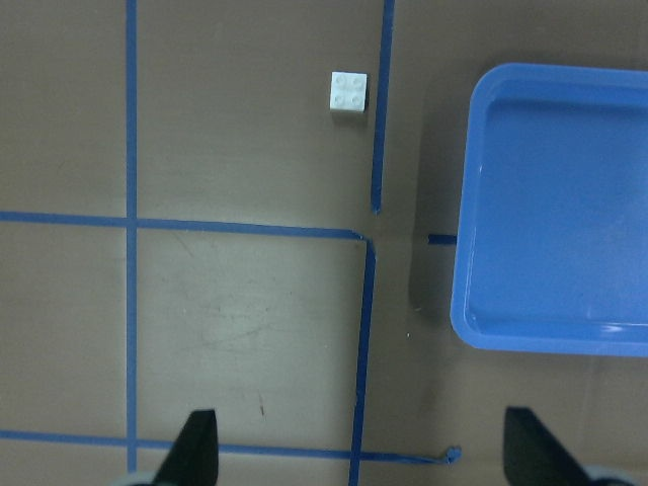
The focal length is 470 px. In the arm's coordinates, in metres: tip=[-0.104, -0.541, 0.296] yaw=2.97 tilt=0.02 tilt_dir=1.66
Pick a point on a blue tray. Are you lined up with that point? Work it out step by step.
Blue tray: at (552, 260)
Spot straight below the gripper: (339, 260)
Offset right in the image ≈ 0.213 m
Offset up in the image ≈ -0.004 m
Image right, in the arm's axes = (cos(yaw), sin(yaw)) = (cos(2.97), sin(2.97)) = (-0.985, 0.171)
Image up, in the arm's axes = (-sin(yaw), cos(yaw)) = (-0.171, -0.985)
Move = offset right · image right + offset up · image up = 0.213 · (-0.985, 0.171) + (-0.004) · (-0.171, -0.985) = (-0.209, 0.040) m
New position = tip + move = (-0.104, -0.541) + (-0.209, 0.040) = (-0.313, -0.501) m
Distance to move = √((-0.209)² + 0.040²) = 0.213 m
Lined up (within 0.02 m)? 0.213 ≥ 0.02, so no
